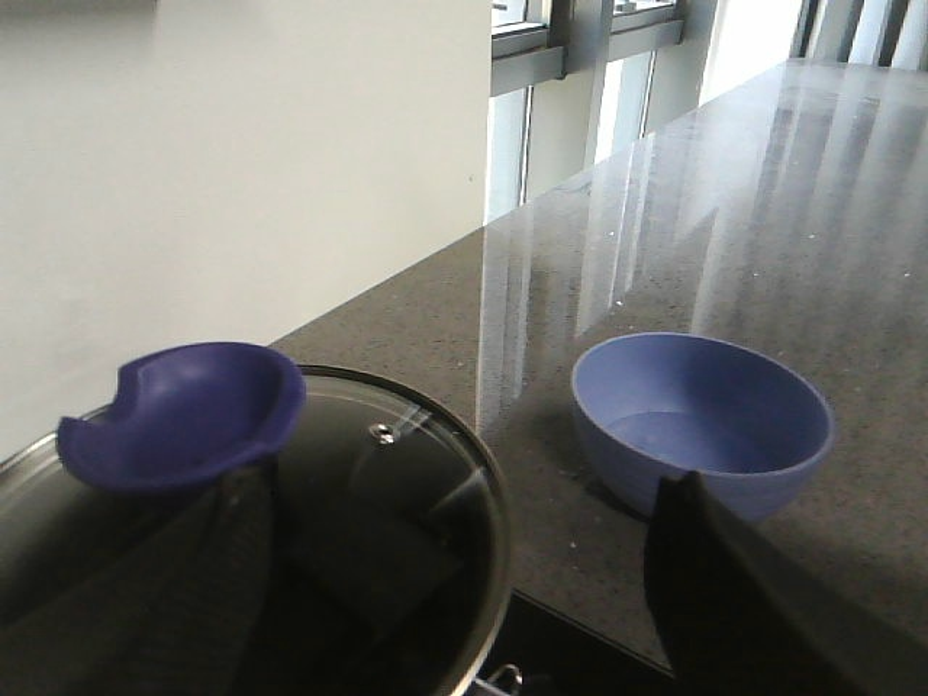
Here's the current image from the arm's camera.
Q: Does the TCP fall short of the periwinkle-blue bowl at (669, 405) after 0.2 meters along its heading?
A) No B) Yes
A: B
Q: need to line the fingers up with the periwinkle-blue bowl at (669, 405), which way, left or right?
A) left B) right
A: B
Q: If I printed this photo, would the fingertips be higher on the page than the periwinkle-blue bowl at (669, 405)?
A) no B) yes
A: A
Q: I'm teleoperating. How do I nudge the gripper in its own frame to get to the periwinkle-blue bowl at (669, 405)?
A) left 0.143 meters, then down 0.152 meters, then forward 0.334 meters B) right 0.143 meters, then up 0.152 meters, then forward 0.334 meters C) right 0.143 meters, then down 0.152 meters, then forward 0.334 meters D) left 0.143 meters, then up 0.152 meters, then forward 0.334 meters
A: C
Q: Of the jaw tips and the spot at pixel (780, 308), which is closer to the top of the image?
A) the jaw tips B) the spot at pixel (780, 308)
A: B
